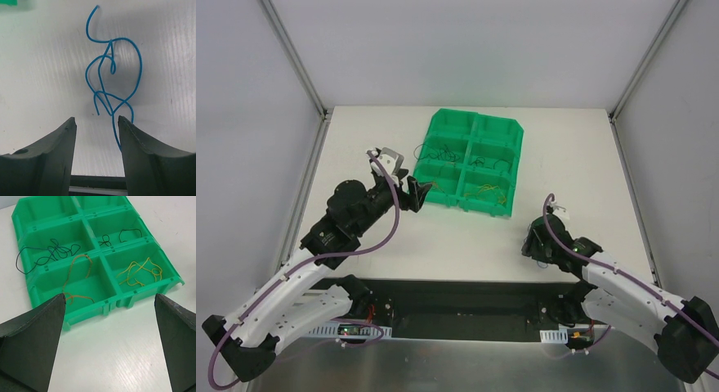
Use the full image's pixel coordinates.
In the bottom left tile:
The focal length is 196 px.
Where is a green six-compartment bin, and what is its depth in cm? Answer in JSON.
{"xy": [26, 215], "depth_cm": 54.6}
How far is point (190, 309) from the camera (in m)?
0.47
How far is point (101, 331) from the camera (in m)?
0.42
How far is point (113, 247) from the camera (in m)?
0.45
